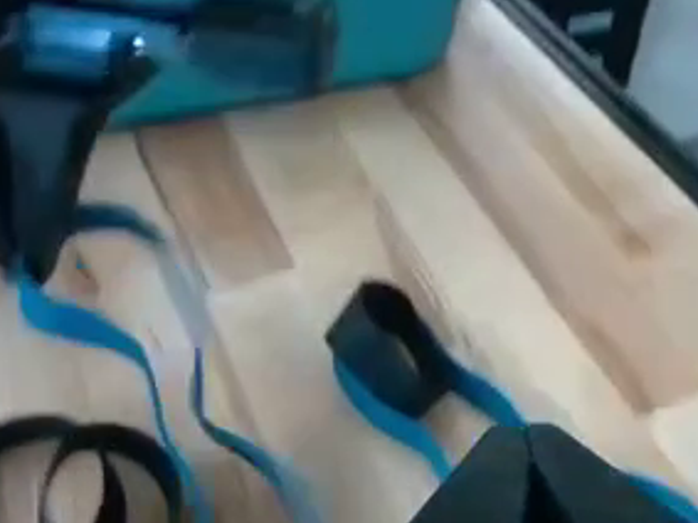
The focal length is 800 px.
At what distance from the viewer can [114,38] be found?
22.2cm

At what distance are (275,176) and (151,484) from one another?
0.538 ft

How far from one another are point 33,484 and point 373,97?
0.822ft

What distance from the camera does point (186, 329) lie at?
31.7 centimetres

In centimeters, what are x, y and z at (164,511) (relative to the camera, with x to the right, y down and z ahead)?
(-5.8, 8.1, 26.0)

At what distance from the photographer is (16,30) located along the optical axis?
217 millimetres

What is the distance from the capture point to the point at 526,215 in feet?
1.171

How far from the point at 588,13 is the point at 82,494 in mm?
583

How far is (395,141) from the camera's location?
0.398 meters

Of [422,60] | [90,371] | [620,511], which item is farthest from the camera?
[422,60]

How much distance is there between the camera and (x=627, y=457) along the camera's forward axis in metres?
0.264

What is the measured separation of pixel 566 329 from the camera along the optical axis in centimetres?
30.7

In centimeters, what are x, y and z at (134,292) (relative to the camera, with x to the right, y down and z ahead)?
(-8.4, 1.3, 33.2)

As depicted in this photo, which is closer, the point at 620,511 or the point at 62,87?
the point at 620,511

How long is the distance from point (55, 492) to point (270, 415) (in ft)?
0.238

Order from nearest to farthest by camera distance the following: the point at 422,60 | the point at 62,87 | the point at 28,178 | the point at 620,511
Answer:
the point at 620,511 < the point at 62,87 < the point at 28,178 < the point at 422,60

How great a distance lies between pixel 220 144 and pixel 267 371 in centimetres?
14.3

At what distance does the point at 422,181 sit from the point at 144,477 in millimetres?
184

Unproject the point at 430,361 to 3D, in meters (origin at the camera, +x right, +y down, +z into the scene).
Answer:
(0.029, 0.035, 0.274)

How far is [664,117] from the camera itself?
1.865 m

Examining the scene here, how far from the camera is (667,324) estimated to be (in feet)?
1.007

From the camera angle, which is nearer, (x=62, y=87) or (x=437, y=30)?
(x=62, y=87)

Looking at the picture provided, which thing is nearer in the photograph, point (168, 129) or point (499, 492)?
point (499, 492)
